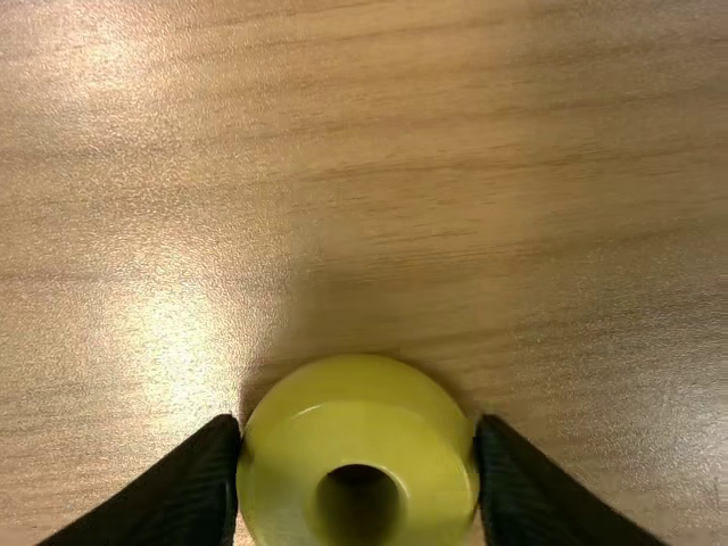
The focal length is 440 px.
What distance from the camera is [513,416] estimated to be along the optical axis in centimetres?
10.1

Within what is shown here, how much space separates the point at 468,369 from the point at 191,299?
64 millimetres

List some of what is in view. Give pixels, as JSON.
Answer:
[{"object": "single yellow ring", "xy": [364, 425]}]

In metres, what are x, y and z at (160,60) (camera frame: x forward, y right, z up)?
(0.089, -0.040, 0.044)

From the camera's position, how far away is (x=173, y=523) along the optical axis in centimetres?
6.5

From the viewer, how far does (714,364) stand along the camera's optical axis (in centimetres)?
9.8

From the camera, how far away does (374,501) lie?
93 millimetres

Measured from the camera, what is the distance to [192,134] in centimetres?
9.1

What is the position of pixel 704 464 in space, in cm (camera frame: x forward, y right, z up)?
(10.2, 8.2, -4.5)

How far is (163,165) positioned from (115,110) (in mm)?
15

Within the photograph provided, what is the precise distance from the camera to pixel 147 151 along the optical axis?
0.09 meters

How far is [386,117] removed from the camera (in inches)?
3.54

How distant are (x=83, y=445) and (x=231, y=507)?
4.4 centimetres

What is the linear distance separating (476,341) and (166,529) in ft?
0.22

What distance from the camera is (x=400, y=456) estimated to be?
8.2 centimetres
